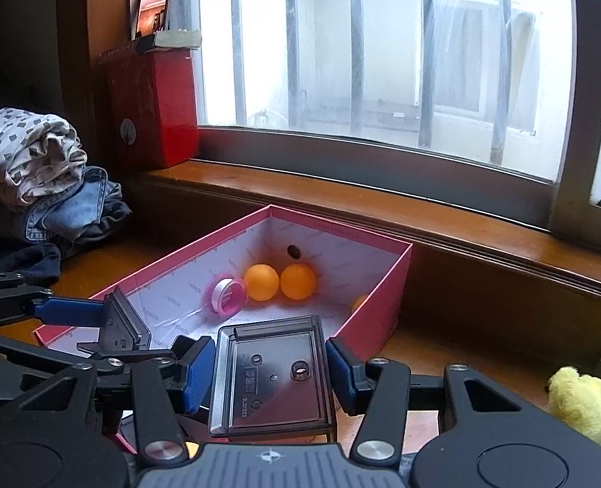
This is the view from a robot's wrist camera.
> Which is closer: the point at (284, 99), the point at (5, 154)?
the point at (5, 154)
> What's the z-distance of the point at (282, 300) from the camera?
390 mm
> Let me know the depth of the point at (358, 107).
562 mm
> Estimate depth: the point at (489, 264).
307 mm
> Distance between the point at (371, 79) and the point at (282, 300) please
378 mm
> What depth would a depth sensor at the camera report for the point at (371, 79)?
531 mm
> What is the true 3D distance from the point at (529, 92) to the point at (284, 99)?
417 mm
